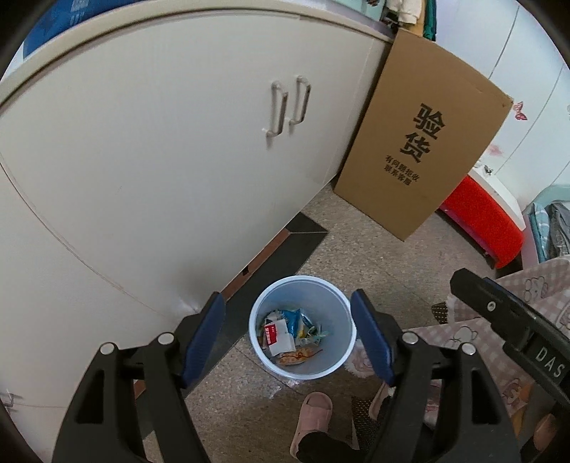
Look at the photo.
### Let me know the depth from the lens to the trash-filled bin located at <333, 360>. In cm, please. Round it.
Estimated at 45 cm.

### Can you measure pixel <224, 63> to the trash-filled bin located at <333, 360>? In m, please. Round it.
Best guess: 0.58 m.

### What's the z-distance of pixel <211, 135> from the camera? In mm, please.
The depth is 247 mm.

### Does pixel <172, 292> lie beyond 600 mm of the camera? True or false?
False

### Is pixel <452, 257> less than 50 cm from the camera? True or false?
False

